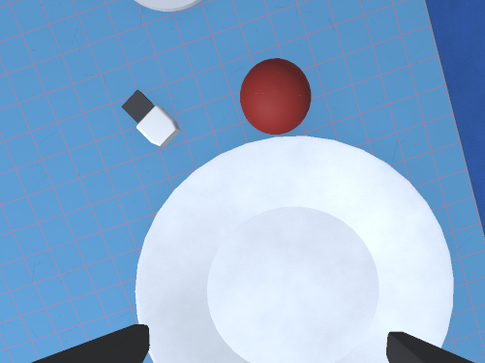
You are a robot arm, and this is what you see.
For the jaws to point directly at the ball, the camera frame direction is up.
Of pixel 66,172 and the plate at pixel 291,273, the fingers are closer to the plate.
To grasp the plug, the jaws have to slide left.
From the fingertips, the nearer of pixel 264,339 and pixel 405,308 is pixel 264,339.
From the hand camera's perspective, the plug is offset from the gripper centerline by 10.4 cm up.
